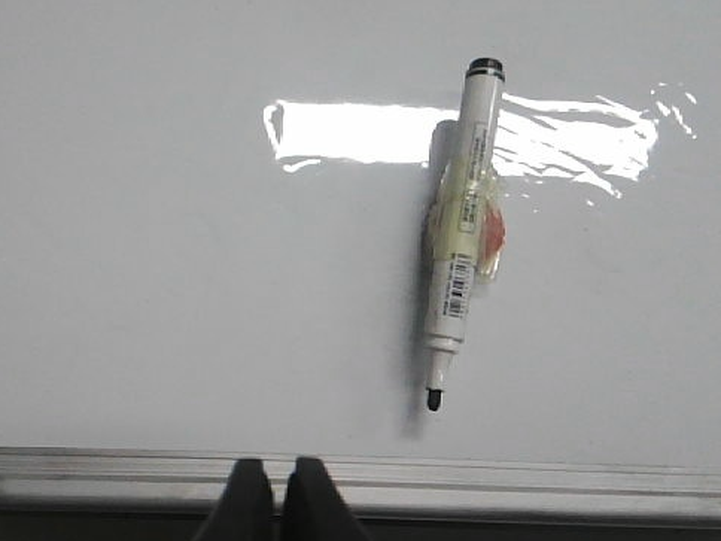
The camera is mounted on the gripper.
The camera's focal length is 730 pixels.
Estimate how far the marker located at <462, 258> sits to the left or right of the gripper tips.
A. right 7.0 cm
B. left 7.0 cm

A

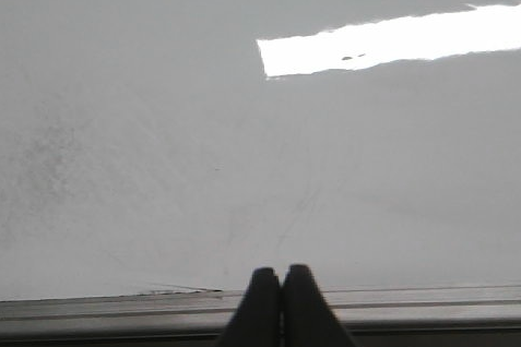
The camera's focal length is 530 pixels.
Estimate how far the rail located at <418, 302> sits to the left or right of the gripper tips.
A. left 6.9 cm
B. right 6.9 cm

B

